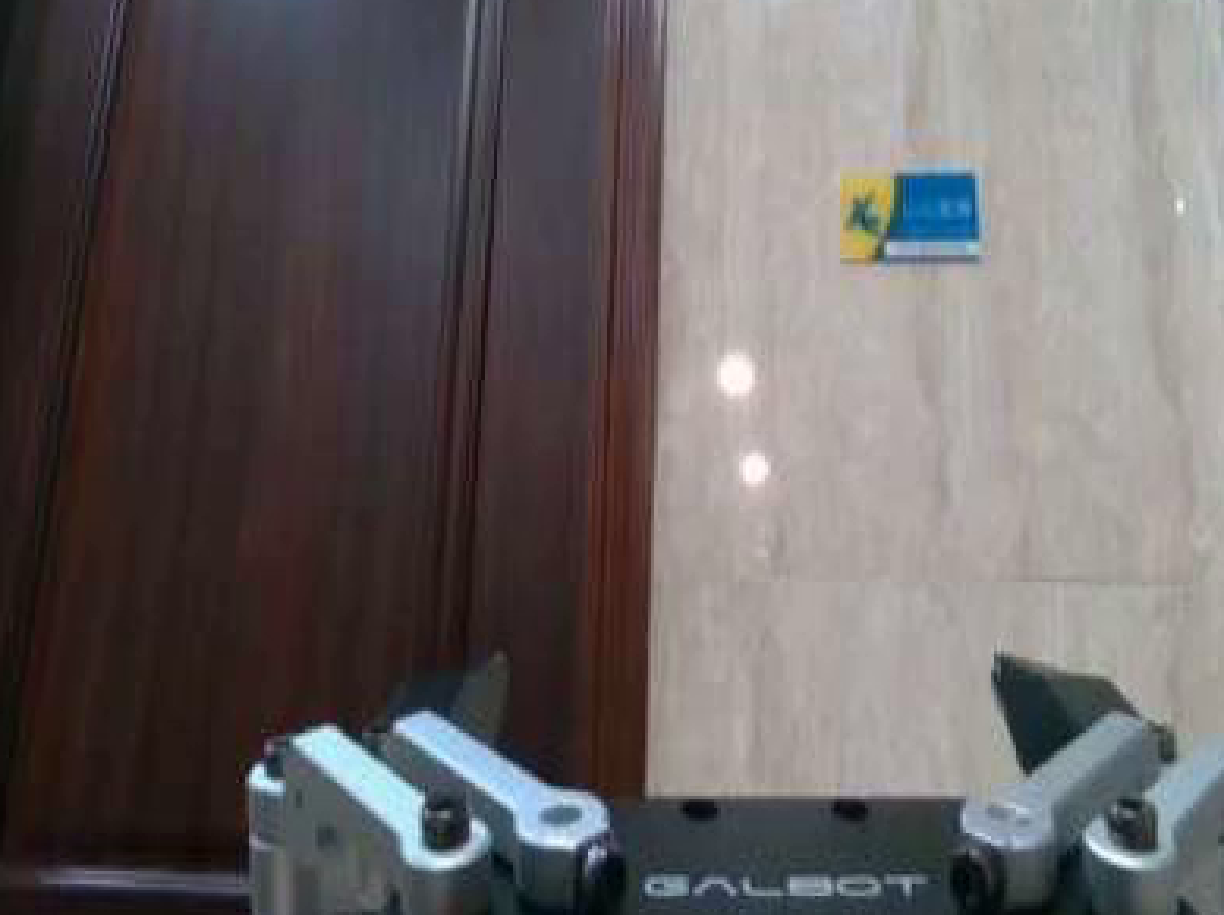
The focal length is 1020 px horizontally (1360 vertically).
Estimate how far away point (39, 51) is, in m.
1.065
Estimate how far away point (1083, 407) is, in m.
0.799
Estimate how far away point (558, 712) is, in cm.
86.7
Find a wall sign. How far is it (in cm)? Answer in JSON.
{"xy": [901, 218], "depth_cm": 85.1}
